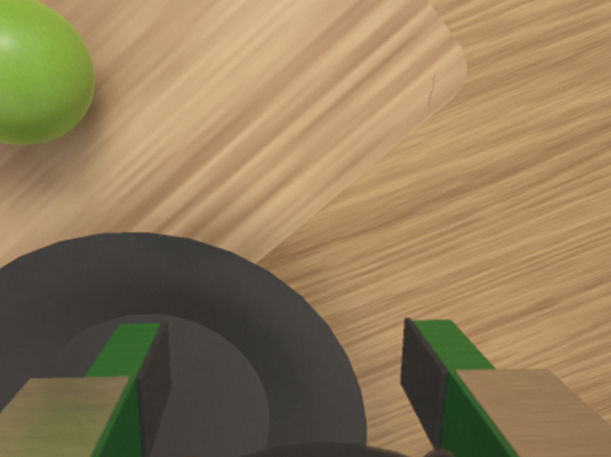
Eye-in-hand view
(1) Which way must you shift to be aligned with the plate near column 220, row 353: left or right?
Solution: left
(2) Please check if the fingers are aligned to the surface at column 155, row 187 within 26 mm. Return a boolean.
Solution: false
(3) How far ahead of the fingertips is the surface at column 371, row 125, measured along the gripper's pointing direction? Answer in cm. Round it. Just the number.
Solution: 5
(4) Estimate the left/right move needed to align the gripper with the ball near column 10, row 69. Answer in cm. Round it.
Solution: 7 left
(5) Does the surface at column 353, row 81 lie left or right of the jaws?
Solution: right
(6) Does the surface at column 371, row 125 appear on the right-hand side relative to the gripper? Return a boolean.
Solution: true
